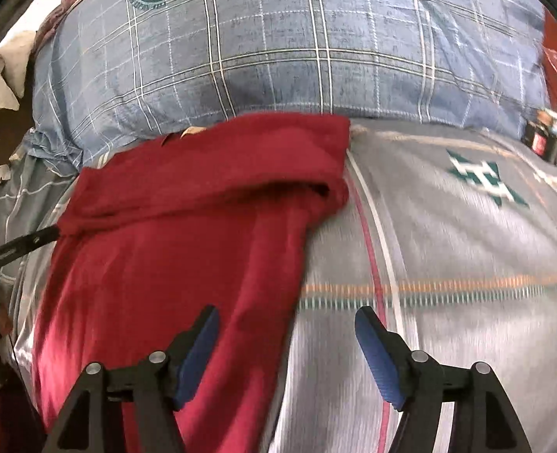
Point 172,65 — depth? In centimeters, please. Number only. Answer: 30.8
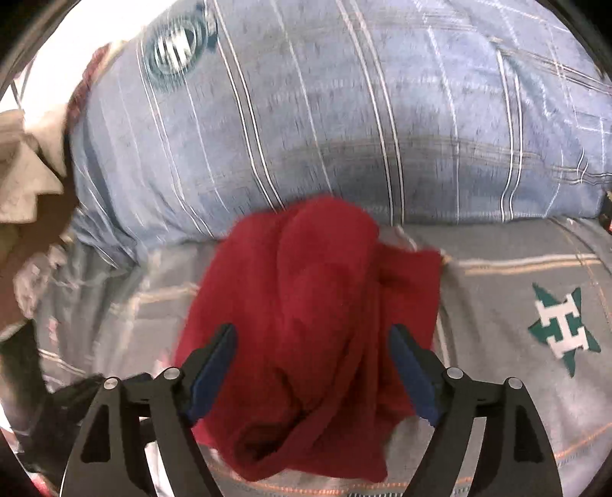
Point 494,343 — depth? In centimeters, please. Number only. Answer: 13.6
